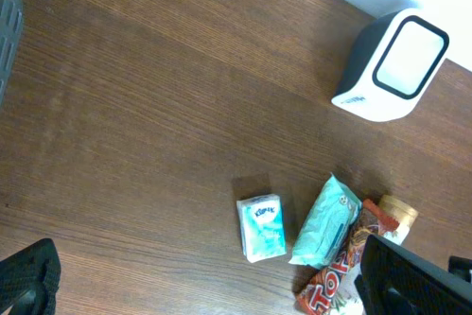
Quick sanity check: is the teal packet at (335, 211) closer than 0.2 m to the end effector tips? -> no
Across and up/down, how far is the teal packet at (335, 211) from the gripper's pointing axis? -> 0.160 m right, then 0.181 m down
